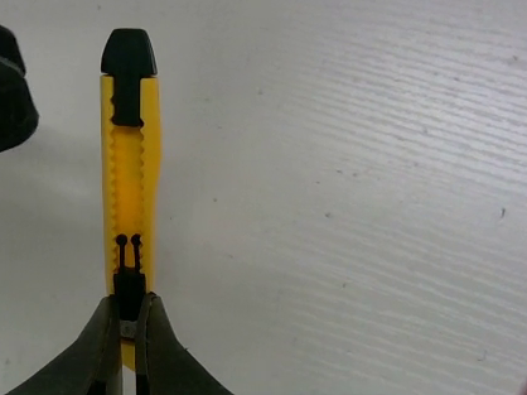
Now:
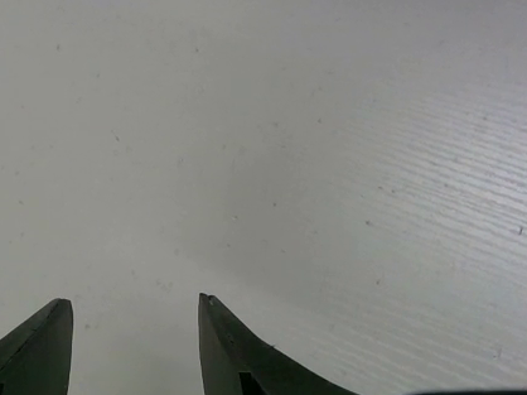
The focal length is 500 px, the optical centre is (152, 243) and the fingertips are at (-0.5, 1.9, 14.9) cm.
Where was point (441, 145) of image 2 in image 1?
[408, 115]
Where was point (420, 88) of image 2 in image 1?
[378, 45]
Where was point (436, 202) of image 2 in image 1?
[406, 185]
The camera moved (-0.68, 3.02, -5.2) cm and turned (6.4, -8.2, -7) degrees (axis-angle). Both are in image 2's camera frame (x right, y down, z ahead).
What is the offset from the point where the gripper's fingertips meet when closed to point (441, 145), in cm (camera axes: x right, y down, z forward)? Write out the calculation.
Match in image 1: (408, 115)
Lens distortion: small
With the camera's turn undone = (408, 115) rotated by (-6.4, 8.2, 7) degrees = (511, 203)
Disparity in x = 511 - 441 = 70 px
Pixels from centre = 511 - 152 = 359 px
Depth = (focal length * move right - pixels from centre * move ahead) / disparity = (500 * (-0.68) - 359 * (-5.2)) / 70 = (-340 - (-1866.8)) / 70 = 1526.8 / 70 = 21.8 cm
Right of the camera = (x - centre x) * depth / focal length = (441 - 152) * 21.8 / 500 = 12.6 cm
Down from the camera = (y - centre y) * depth / focal length = (145 - 243) * 21.8 / 500 = -4.3 cm
From the fingertips = (right, down, depth) - fingertips = (12.6, -4.3, 21.8) - (-0.5, 1.9, 14.9) = (13.1, -6.2, 6.9) cm
Between the fingers? no
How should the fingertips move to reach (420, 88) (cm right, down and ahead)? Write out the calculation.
Match in image 1: (378, 45)
Lens distortion: small
With the camera's turn undone = (378, 45) rotated by (-6.4, 8.2, 7) degrees = (481, 128)
Disparity in x = 481 - 420 = 61 px
Pixels from centre = 481 - 152 = 329 px
Depth = (focal length * move right - pixels from centre * move ahead) / disparity = (500 * (-0.68) - 329 * (-5.2)) / 61 = (-340 - (-1710.8)) / 61 = 1370.8 / 61 = 22.5 cm
Right of the camera = (x - centre x) * depth / focal length = (420 - 152) * 22.5 / 500 = 12.1 cm
Down from the camera = (y - centre y) * depth / focal length = (88 - 243) * 22.5 / 500 = -7.0 cm
From the fingertips = (right, down, depth) - fingertips = (12.1, -7.0, 22.5) - (-0.5, 1.9, 14.9) = (12.6, -8.9, 7.6) cm
Between the fingers? no
